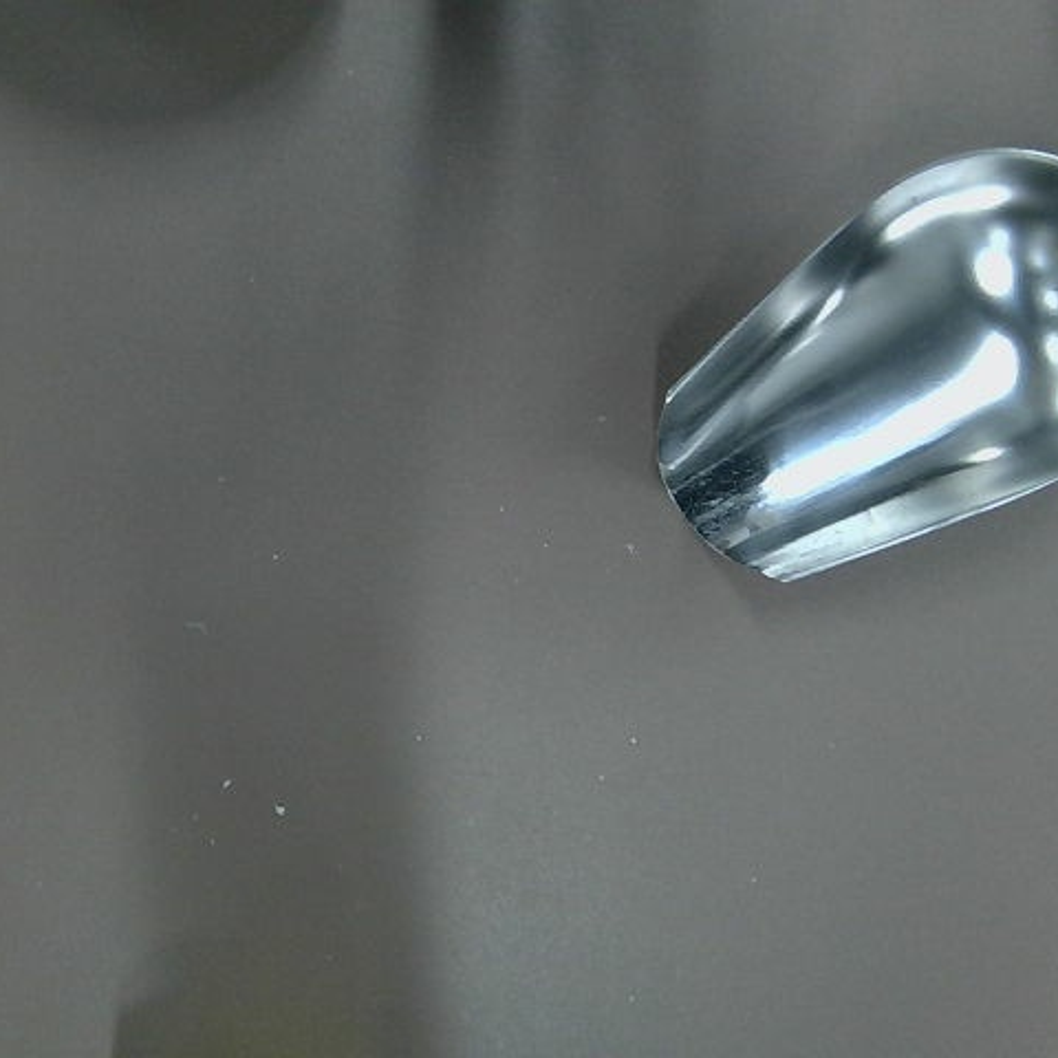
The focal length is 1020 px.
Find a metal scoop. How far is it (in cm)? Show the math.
Pixel: (962, 351)
Endpoints: (891, 191), (1022, 494)
Span in pixels = √((1022 - 891)² + (494 - 191)²) = 330 px
Real span ≈ 9.8 cm
Depth = focal length · real span / span in pixels = 1020 · 9.8 / 330 = 30.3 cm
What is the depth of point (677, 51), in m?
0.323
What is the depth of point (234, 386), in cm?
32.6
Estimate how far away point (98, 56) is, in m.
0.322
